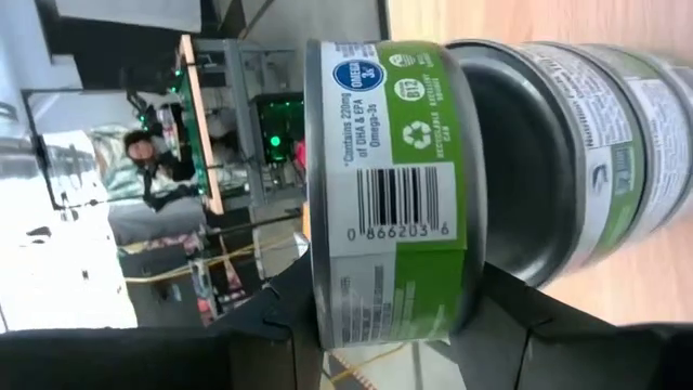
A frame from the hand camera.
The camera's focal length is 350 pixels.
1. Let's figure out how wide the green-labelled tin at <397, 178> is. Reply in plain English.
The width across the green-labelled tin at <397, 178> works out to 0.034m.
2. The green-labelled tin at <397, 178> — how long is it? Reply in plain English.
Judging from the image, the green-labelled tin at <397, 178> is about 0.070m long.
